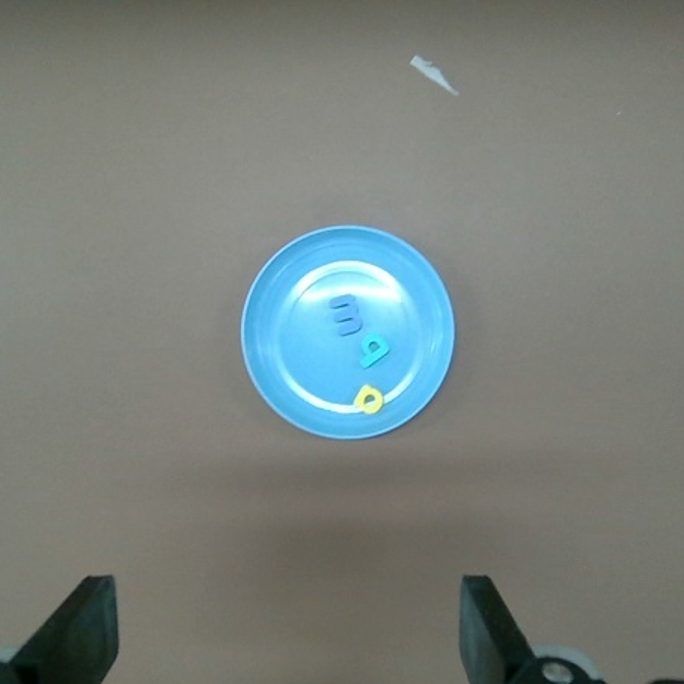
How far do I need to slide sideways to line up with the blue plate at x=347, y=315? Answer in inches.
right: 1.1 in
Suppose you drive the end effector forward by 30 in. Would you still come up short of the blue plate at x=347, y=315?
no
Along the tool's up/down axis, how far is the blue plate at x=347, y=315 from the gripper's pointing line? Answer in inches.
up: 3.0 in
